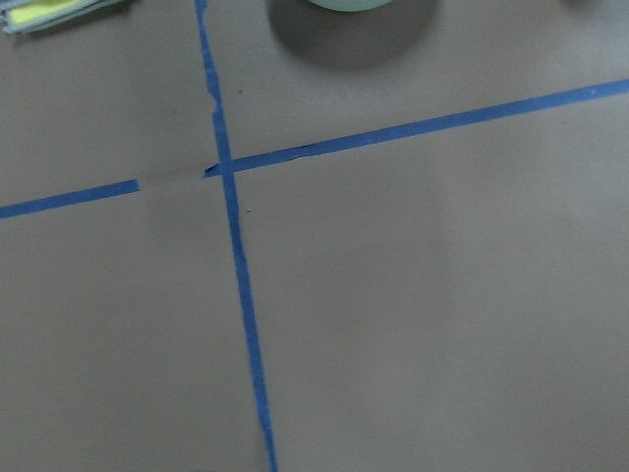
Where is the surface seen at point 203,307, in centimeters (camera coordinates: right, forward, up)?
(-8.7, 35.3, -5.6)

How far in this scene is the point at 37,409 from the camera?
14.09 inches

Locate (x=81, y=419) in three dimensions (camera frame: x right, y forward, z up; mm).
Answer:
(-184, 355, -145)

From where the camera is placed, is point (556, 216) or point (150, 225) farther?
point (150, 225)

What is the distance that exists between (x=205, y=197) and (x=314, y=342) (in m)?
0.14

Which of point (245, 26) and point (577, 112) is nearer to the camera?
point (577, 112)

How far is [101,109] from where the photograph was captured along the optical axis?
0.37 meters

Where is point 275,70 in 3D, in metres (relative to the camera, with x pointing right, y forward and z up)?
(-0.032, 0.361, 0.130)

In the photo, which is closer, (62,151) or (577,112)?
(577,112)

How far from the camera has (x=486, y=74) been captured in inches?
13.69

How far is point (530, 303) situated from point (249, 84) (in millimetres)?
273

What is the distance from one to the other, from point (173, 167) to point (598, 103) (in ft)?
1.08

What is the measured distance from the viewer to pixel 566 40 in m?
0.34

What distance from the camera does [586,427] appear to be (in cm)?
32.7

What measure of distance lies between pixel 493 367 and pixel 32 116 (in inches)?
16.33

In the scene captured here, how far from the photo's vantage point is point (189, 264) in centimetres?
35.6

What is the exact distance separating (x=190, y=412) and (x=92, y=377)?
3.25 inches

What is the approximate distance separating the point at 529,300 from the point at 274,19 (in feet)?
0.96

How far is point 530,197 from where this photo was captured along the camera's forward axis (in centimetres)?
34.0

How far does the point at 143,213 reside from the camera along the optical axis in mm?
361

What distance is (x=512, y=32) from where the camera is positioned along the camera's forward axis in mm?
348
